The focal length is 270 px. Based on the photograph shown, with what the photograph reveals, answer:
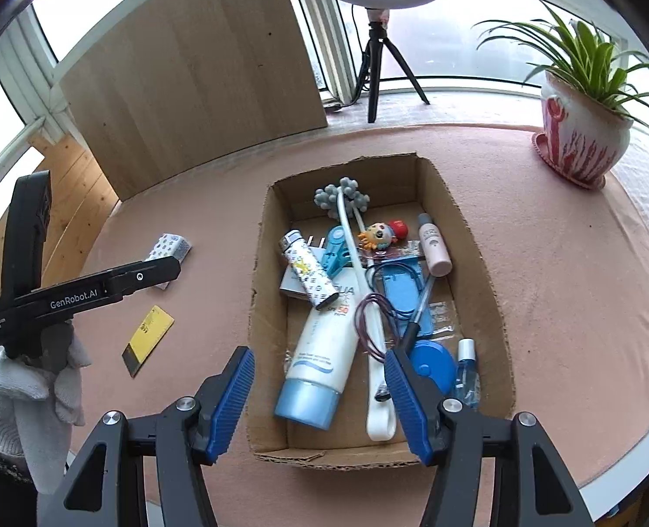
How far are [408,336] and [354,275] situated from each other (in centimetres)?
7.5

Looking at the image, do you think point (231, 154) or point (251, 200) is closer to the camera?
point (251, 200)

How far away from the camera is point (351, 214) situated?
28.9cm

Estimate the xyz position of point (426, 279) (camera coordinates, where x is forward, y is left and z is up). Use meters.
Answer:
(0.236, -0.094, -0.014)

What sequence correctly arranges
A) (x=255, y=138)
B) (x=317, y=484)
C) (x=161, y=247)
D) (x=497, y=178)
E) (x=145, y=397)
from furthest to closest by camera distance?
(x=255, y=138) → (x=161, y=247) → (x=497, y=178) → (x=145, y=397) → (x=317, y=484)

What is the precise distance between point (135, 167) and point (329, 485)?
686mm

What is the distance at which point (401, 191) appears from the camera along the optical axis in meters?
0.287

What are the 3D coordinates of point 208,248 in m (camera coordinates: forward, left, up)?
(0.340, 0.156, 0.022)

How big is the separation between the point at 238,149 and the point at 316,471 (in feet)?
1.751

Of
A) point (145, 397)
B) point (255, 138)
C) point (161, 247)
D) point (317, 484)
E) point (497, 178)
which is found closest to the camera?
point (317, 484)

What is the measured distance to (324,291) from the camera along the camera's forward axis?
0.211 metres

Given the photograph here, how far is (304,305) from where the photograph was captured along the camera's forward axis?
252mm

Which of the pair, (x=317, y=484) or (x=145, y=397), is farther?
(x=145, y=397)

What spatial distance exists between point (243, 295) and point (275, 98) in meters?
0.360

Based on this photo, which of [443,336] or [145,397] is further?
[145,397]

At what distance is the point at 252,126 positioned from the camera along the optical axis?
0.453 metres

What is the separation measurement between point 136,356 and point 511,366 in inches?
15.25

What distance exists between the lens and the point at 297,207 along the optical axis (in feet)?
0.989

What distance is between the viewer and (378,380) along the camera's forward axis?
0.569 ft

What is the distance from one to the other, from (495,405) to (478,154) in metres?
0.342

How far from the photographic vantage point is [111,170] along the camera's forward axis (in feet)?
1.574

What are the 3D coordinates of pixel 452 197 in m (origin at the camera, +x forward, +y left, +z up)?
(0.208, -0.109, 0.058)

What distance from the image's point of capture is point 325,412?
0.529 ft
